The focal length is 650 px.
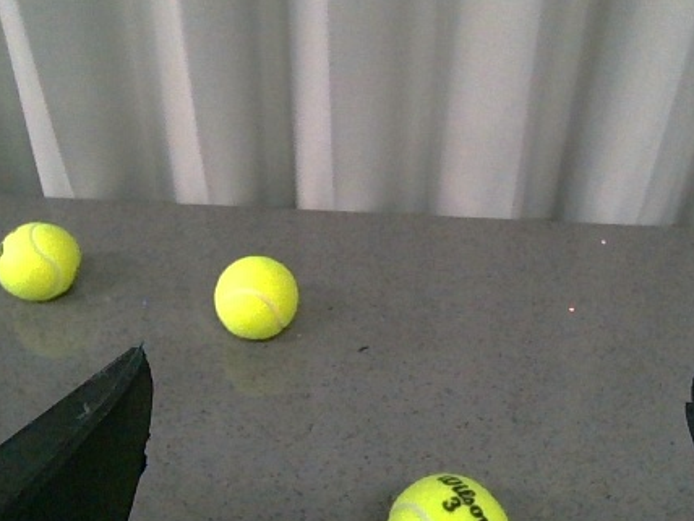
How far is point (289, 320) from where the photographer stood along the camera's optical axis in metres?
0.53

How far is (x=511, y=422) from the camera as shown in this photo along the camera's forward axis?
18.29 inches

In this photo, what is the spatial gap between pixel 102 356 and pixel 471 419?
0.29m

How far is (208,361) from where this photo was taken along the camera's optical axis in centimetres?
51.8

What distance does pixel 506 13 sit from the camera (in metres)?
0.60

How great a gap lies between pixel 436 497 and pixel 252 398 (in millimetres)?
182

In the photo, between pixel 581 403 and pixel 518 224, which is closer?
pixel 581 403

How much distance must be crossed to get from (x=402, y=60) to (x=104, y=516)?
2.007ft

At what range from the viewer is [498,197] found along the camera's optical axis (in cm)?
71.0

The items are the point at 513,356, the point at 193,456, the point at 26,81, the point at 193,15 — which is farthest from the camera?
the point at 26,81

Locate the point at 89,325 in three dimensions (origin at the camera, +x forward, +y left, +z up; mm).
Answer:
(555, 218, -55)

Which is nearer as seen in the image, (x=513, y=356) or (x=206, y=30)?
(x=513, y=356)

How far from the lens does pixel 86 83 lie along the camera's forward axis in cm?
67.9

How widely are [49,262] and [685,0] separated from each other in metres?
0.62

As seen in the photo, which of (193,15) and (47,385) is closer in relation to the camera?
(47,385)

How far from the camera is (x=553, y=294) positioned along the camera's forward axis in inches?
23.51

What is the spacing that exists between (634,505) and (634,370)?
13.1 centimetres

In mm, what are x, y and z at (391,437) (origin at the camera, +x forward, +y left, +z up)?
(453, -31, -122)

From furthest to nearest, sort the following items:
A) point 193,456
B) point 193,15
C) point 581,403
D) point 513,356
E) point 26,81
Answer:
1. point 26,81
2. point 193,15
3. point 513,356
4. point 581,403
5. point 193,456

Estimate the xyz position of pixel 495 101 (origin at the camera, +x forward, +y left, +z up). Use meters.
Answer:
(0.648, -0.151, 0.162)

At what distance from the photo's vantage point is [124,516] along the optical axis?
0.09 meters

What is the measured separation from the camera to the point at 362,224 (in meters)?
0.70

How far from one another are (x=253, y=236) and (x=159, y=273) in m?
0.11
